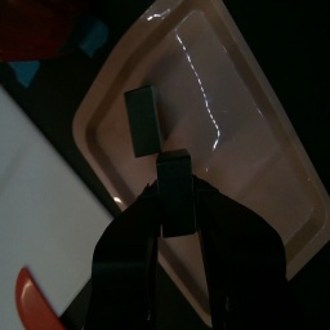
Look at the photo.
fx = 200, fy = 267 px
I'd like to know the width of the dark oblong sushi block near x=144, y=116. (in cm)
2.0
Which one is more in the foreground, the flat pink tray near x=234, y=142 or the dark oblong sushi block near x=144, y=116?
dark oblong sushi block
